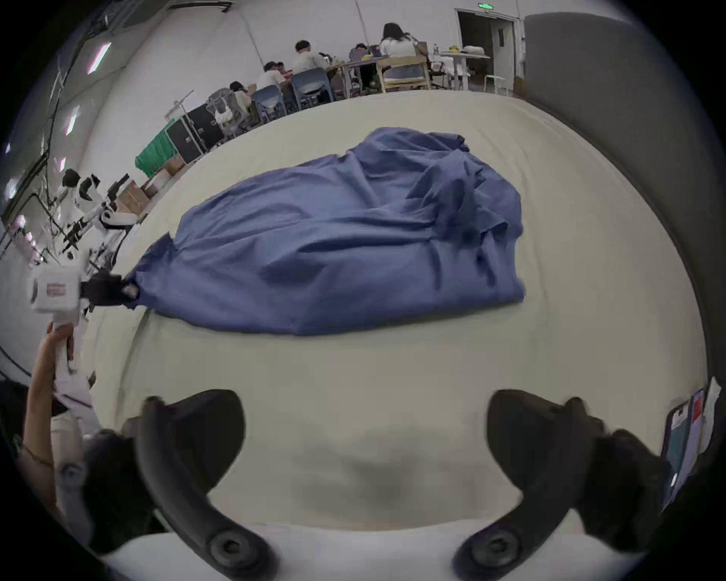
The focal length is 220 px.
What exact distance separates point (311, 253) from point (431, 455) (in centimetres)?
19.8

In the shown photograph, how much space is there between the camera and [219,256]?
25.8cm

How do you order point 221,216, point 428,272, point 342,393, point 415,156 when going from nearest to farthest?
1. point 342,393
2. point 428,272
3. point 415,156
4. point 221,216

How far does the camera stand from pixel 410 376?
0.15 metres

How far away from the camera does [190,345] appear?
0.688ft

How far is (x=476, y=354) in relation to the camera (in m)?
0.15

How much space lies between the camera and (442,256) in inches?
7.41

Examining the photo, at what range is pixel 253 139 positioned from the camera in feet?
2.38

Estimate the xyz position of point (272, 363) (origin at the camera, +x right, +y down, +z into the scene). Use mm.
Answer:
(-81, 65, 179)

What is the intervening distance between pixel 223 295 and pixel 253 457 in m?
0.18

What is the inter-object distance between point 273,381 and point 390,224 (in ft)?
0.61

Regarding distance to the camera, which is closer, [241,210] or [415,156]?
[415,156]

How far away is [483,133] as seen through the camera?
1.115ft

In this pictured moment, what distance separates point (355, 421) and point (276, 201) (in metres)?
0.33

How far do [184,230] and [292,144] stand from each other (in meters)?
0.36

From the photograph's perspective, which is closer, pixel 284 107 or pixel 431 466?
pixel 431 466

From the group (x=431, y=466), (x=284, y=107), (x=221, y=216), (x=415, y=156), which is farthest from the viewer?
(x=284, y=107)

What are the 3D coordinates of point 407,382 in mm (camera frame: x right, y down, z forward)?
(33, 68, 149)

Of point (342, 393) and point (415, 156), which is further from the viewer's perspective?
point (415, 156)

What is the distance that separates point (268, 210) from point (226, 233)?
0.271 feet

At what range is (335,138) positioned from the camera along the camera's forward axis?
44.1cm

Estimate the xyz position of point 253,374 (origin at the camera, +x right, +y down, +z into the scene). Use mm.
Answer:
(-101, 78, 176)

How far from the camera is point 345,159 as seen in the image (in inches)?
12.17
